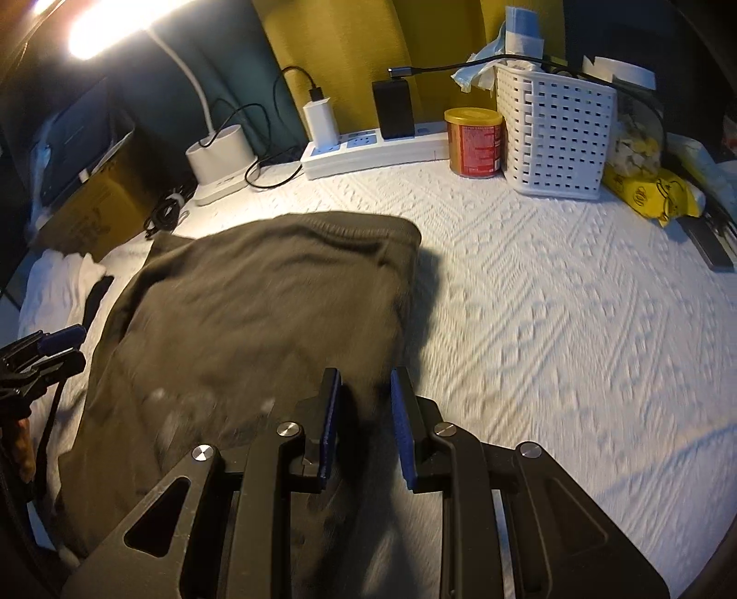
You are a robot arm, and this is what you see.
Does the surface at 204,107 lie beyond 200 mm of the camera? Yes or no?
yes
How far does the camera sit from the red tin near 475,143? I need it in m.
0.218 m
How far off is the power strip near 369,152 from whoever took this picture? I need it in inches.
10.9 in
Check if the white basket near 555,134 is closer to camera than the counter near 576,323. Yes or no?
no
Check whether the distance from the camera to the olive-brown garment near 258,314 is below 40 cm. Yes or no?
yes
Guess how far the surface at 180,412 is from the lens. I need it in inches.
4.9 in
